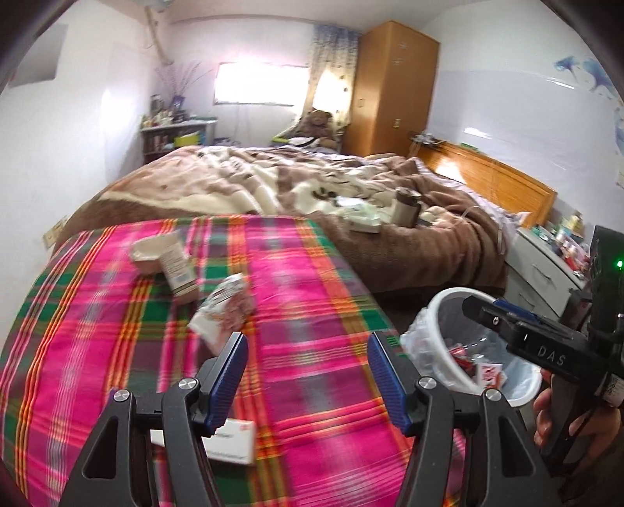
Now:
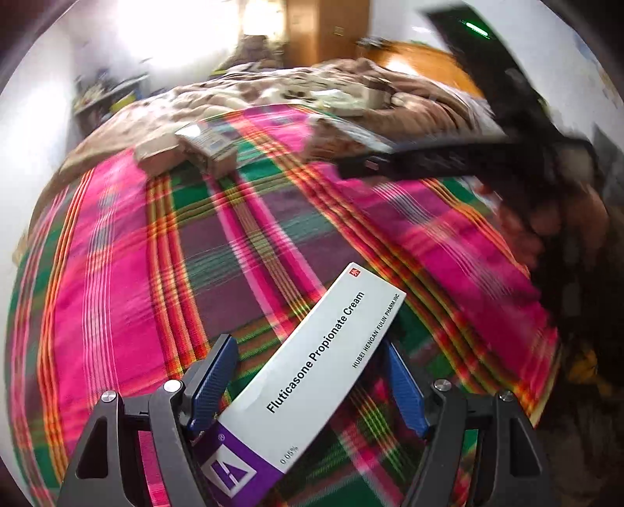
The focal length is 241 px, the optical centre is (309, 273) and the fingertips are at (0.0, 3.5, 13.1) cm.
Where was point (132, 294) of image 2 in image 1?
[95, 373]
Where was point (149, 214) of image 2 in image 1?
[126, 313]
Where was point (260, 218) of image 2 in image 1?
[187, 361]
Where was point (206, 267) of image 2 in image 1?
[138, 383]
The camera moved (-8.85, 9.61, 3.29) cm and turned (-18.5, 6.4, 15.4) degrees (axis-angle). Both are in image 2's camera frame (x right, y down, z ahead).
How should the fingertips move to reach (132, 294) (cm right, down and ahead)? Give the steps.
Match in image 1: (95, 373)
Lens distortion: too large to triangulate
Depth: about 13.5 cm
Right of the camera: about -12.5 cm
Down from the camera: about 1.5 cm
From the fingertips = (right, down, depth) - fingertips = (-12.5, 1.5, 13.5) - (0.0, 3.5, 13.1) = (-12.5, -2.0, 0.4) cm
Between the fingers? no
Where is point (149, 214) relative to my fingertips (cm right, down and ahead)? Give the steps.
Match in image 1: (126, 313)
Lens distortion: too large to triangulate
Depth: about 18.6 cm
Right of the camera: about -15.2 cm
Down from the camera: about -5.6 cm
From the fingertips = (right, down, depth) - fingertips = (-15.2, -5.6, 18.6) - (0.0, 3.5, 13.1) = (-15.2, -9.1, 5.5) cm
Between the fingers? no
